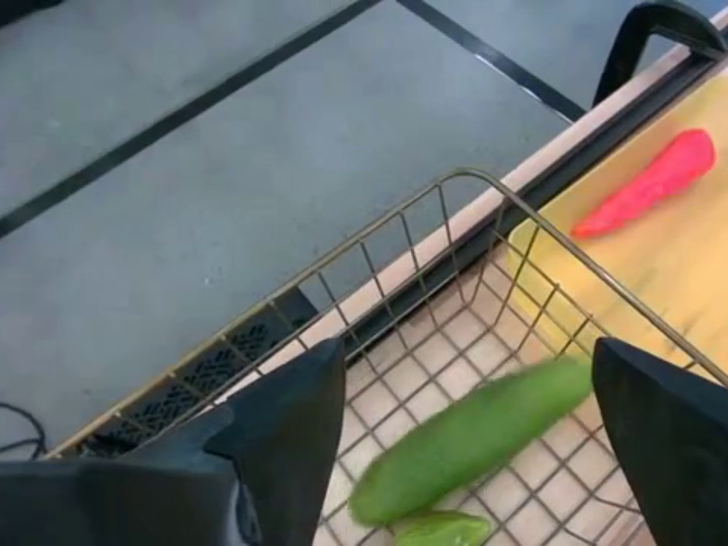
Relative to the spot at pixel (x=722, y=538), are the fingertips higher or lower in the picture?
higher
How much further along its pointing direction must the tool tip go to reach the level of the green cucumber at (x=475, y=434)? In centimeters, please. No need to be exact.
around 15 cm
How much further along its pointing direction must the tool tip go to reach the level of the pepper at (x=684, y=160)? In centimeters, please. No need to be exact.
around 31 cm
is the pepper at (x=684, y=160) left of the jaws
no
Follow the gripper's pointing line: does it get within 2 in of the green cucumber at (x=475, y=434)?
no
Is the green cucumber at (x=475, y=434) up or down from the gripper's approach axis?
down
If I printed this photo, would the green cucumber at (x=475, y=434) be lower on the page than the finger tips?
yes
